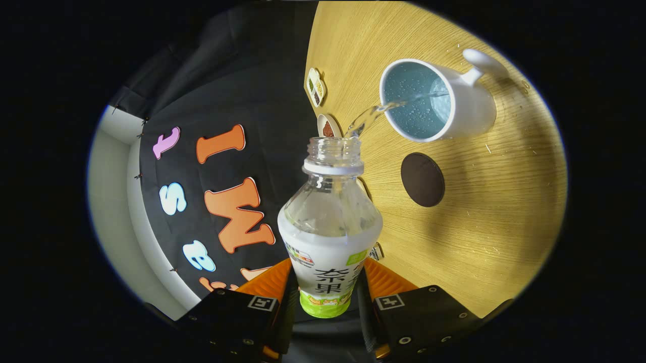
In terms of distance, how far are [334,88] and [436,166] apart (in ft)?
1.38

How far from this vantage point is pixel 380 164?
399 millimetres

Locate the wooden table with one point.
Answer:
(504, 212)

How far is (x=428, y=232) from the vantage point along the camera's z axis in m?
0.30

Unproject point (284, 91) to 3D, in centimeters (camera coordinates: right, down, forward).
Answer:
(-22.6, -59.3, 71.6)

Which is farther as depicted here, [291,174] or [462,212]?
[291,174]

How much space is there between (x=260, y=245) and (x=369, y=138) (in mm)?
672

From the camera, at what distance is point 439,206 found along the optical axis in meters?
0.26

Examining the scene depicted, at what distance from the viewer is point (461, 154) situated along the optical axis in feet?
0.60

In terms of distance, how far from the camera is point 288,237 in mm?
82

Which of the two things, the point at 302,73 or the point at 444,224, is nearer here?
the point at 444,224

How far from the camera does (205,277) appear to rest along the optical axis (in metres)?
0.62

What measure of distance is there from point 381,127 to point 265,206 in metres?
0.58

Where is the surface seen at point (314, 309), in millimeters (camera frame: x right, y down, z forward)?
(-13, 144, 125)

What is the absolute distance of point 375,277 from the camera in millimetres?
101

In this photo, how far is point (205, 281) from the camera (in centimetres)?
62.1

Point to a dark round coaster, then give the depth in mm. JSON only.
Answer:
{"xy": [423, 179], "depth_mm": 281}

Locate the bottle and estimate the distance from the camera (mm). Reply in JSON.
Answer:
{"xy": [329, 237], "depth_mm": 76}

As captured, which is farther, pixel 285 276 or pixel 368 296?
pixel 285 276

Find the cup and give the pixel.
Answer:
[437,100]
